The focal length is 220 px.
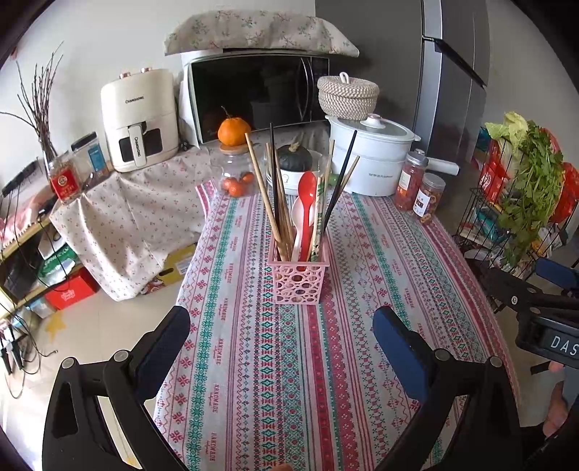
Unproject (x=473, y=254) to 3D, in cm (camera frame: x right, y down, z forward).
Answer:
(58.0, 3.0, 49.0)

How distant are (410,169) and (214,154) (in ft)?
1.847

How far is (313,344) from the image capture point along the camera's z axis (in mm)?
294

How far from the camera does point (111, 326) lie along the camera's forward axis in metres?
0.597

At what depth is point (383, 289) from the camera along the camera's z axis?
0.357m

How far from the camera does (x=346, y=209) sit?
1.714 feet

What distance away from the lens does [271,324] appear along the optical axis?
0.321 metres

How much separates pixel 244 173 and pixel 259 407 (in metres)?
0.545

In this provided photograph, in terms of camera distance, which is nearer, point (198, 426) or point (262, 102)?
point (198, 426)

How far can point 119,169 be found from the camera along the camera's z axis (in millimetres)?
509

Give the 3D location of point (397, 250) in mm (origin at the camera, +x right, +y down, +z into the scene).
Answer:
(241, 13, 422)

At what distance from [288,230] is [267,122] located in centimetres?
47.7

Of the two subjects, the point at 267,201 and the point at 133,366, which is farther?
the point at 267,201

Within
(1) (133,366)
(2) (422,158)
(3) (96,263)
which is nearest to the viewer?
(1) (133,366)

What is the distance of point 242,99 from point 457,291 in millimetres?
711

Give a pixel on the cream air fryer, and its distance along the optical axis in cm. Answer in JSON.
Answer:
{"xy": [139, 120], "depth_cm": 44.5}

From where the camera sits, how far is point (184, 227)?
0.723 metres

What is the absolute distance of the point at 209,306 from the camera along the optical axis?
0.339 m
